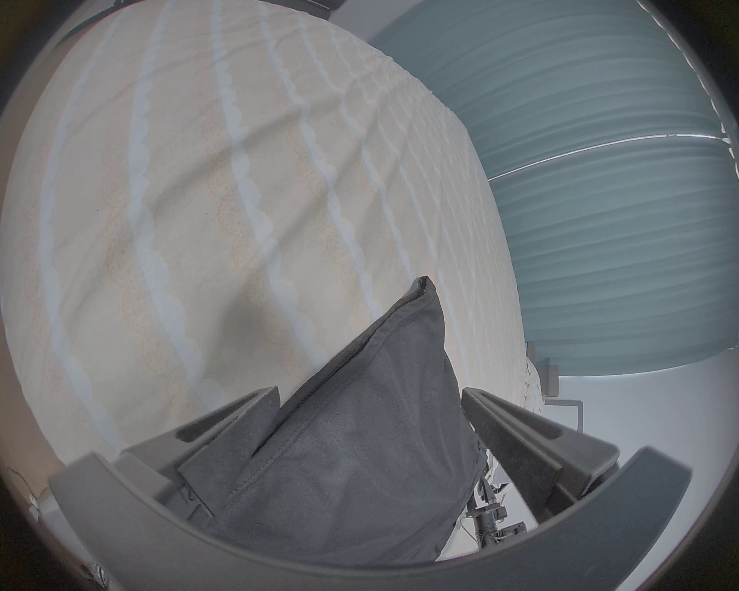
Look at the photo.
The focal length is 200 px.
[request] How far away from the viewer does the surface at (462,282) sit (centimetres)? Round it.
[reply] 38
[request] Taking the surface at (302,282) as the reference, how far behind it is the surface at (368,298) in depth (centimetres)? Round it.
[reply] 5
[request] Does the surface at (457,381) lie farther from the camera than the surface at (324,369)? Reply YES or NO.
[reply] YES.
